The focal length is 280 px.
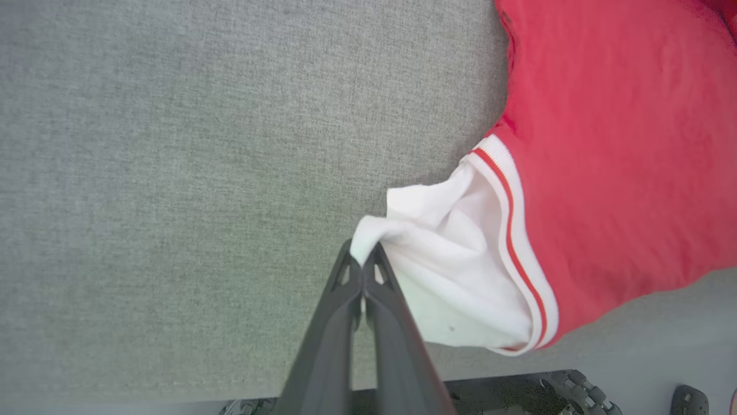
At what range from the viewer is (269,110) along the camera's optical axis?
0.409 ft

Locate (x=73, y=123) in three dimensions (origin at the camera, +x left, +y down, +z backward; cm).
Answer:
(12.0, -3.0, -11.0)

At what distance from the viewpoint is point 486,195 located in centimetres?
13.3

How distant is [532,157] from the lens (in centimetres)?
13.8

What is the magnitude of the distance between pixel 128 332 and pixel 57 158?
80 millimetres

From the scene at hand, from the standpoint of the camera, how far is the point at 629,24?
159mm

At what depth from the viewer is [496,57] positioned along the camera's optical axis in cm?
14.7

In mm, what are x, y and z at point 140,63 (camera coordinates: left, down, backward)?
(94, -56, -114)

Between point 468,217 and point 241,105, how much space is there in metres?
0.114

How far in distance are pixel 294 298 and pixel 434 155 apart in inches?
3.86

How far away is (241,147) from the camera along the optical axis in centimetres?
12.3

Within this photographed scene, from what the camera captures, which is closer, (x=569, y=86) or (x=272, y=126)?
(x=272, y=126)

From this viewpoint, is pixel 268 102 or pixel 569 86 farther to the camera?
pixel 569 86

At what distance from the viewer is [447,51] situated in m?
0.142

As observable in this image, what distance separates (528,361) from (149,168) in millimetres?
239

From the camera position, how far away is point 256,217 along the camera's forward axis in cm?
12.7

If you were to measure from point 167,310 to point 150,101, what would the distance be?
0.299ft

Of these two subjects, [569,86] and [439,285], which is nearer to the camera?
[439,285]

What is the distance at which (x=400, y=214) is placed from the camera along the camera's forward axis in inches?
5.08

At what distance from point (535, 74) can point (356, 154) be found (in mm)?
102

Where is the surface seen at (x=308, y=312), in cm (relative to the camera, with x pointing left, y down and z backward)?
(2.8, 5.6, -13.7)
